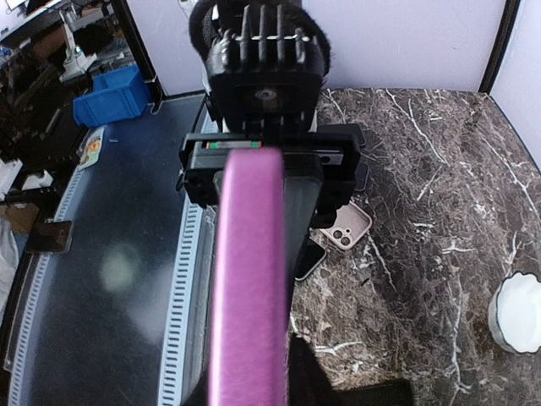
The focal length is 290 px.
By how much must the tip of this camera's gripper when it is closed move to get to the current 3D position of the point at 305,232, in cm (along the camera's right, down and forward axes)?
(2.0, -3.9, 4.0)

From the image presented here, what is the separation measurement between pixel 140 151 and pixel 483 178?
800 mm

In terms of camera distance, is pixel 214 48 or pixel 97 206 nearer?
pixel 214 48

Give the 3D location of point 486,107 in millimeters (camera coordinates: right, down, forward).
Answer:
(629, -269, 615)

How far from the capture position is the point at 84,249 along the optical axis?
1.741 ft

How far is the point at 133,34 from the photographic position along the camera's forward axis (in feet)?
1.982

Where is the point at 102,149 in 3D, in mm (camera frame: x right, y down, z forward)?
(-441, -150, 707)

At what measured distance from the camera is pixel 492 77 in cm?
63.2

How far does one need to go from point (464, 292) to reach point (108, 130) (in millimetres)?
940

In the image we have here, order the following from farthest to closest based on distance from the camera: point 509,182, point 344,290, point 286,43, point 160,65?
point 160,65 > point 509,182 > point 344,290 > point 286,43

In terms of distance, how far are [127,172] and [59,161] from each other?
0.878 ft

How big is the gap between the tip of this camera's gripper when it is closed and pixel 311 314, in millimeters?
348

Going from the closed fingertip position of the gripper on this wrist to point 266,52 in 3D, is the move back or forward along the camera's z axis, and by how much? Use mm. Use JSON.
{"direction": "back", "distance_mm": 20}

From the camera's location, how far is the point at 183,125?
701 millimetres

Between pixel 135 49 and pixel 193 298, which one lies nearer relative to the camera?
pixel 193 298

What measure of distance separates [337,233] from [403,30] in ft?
1.853

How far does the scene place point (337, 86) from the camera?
764 mm

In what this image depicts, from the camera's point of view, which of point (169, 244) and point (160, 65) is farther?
point (160, 65)

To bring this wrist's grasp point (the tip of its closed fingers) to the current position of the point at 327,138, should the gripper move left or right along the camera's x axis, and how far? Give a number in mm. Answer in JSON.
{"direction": "right", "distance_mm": 35}

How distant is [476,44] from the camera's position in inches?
22.92

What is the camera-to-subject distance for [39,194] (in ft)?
2.114

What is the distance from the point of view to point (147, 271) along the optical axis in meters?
0.486

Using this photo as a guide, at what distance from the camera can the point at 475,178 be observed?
19.62 inches

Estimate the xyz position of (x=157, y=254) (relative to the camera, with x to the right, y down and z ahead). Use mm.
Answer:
(-192, 92, 502)

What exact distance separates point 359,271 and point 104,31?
5.356ft

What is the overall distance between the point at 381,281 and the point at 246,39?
0.435m

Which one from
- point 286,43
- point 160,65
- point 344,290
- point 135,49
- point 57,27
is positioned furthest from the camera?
point 57,27
